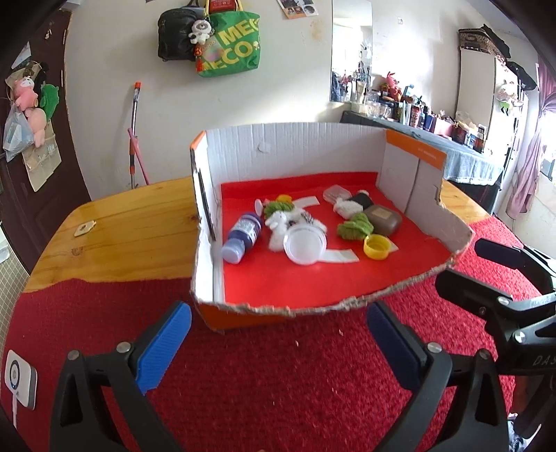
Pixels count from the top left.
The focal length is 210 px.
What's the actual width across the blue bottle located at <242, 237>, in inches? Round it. roughly 1 in
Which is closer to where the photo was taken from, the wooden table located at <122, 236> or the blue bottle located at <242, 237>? The blue bottle is the nearer one.
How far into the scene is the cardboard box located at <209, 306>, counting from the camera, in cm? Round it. Depth: 12 cm.
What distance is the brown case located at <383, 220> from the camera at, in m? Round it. 0.23 m or so.
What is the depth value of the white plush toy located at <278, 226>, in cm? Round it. Looks like 22 cm.
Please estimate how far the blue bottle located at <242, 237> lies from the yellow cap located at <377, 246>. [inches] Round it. ~6 in
